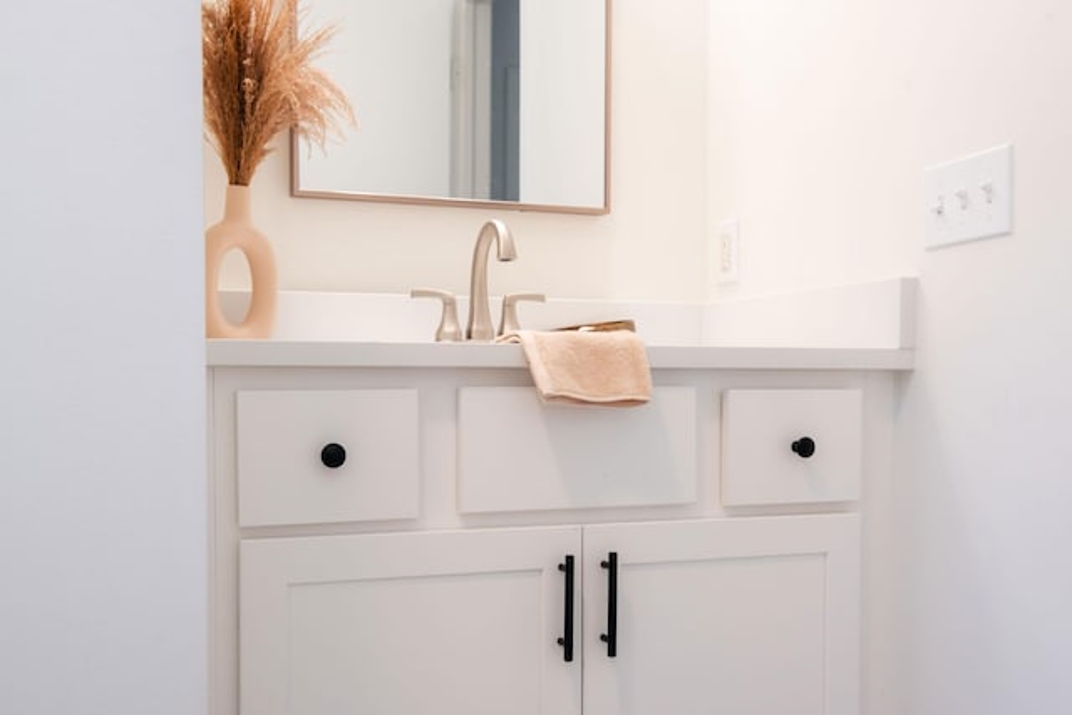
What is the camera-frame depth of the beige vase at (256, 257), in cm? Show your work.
Opposite edges: (242, 185), (241, 339)
Physical span parallel to the image plane ≈ 24.2 cm
Span in the image = √((242 − 241)² + (339 − 185)²) = 154 px
Focal length ≈ 890 px
Distance from the camera = focal length × physical span / span in the image = 890 × 24.2 / 154 = 139.9 cm
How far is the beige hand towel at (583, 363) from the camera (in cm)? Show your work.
Opposite edges: (496, 340), (642, 341)
Physical span parallel to the image plane ≈ 18.6 cm
Span in the image = √((642 − 496)² + (341 − 340)²) = 146 px
Distance from the camera = focal length × physical span / span in the image = 890 × 18.6 / 146 = 113.4 cm
